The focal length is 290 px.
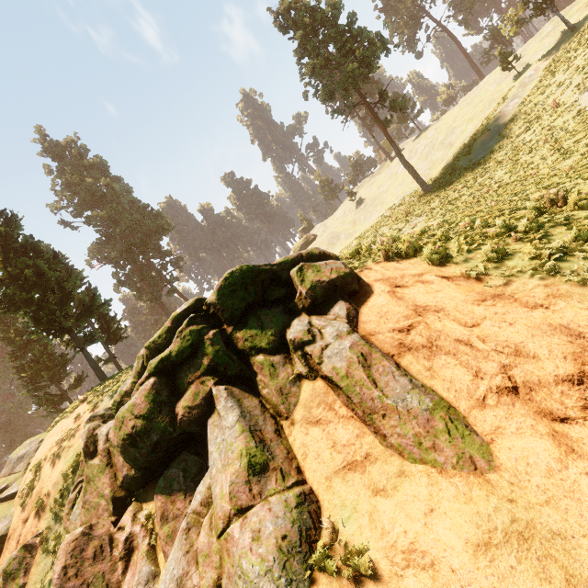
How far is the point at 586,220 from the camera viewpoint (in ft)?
25.6

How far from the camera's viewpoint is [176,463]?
26.2 ft

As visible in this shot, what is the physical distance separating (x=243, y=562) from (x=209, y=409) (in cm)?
370

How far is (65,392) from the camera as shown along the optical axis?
99.0ft

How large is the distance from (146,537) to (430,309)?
937 cm

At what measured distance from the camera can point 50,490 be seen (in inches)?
439

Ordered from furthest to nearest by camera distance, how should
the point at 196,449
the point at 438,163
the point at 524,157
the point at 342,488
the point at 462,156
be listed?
the point at 438,163 > the point at 462,156 > the point at 524,157 > the point at 196,449 > the point at 342,488

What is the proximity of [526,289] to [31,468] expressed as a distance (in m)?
19.0

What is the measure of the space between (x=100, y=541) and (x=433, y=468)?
29.0ft

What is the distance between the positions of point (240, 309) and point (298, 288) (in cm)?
168

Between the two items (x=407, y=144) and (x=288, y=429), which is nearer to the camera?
(x=288, y=429)

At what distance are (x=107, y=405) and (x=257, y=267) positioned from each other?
10.2 m

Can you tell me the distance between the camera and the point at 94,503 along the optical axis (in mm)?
9219

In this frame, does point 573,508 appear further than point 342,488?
No

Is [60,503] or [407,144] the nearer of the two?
[60,503]

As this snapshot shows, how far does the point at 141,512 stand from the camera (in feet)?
27.8

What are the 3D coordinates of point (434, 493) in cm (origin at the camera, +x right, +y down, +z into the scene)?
(213, 304, 448)

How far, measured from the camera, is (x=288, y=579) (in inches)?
161

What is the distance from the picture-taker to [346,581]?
4.11 m

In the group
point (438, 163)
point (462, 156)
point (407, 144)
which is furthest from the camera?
point (407, 144)

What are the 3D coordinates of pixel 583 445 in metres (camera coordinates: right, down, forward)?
(4.19, 2.19, 4.25)

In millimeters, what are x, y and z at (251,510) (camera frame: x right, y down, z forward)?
(-746, 3780, 5137)

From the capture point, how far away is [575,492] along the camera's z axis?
3.90m
